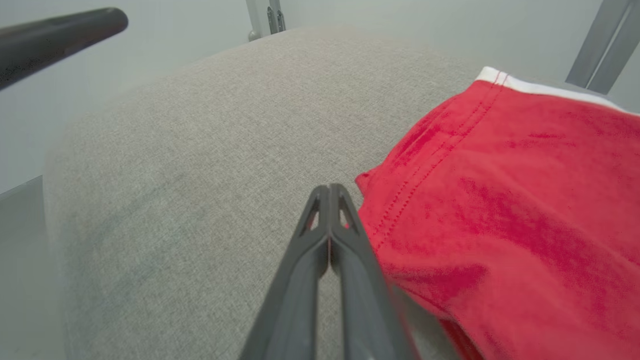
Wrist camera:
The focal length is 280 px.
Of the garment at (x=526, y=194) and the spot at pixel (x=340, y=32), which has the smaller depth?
The garment at (x=526, y=194) is in front.
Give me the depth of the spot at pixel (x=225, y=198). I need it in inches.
I'd estimate 8.3 in.
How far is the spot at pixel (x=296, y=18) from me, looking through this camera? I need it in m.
The spot at pixel (x=296, y=18) sits about 1.056 m away.
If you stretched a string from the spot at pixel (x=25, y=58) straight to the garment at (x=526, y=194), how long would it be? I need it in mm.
My estimate is 207 mm.
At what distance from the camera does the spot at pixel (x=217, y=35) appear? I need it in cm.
Estimated at 82.1 cm.
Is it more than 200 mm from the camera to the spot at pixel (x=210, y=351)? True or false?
False.
